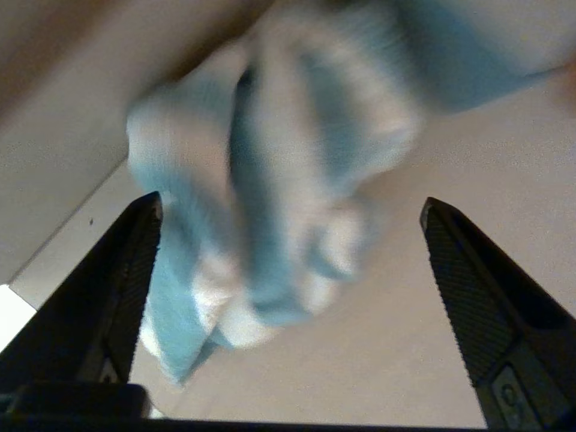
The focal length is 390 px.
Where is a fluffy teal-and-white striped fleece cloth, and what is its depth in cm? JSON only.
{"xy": [263, 137], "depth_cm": 19.6}
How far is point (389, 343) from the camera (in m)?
0.31
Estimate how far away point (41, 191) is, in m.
0.20
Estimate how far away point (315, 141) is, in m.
0.20
